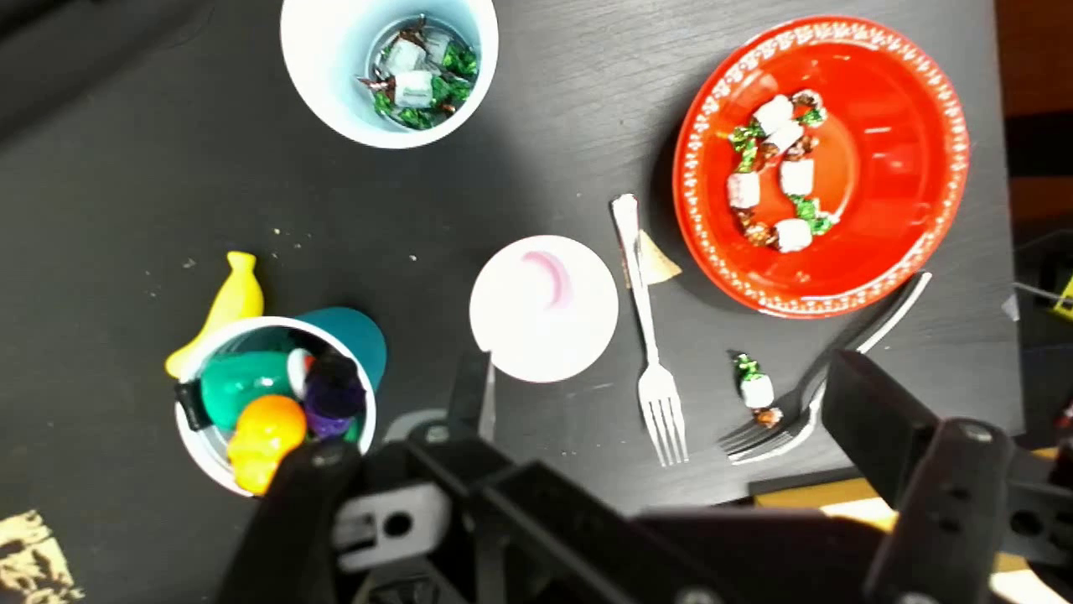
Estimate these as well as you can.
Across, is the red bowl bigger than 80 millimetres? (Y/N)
Y
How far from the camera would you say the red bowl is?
395 millimetres
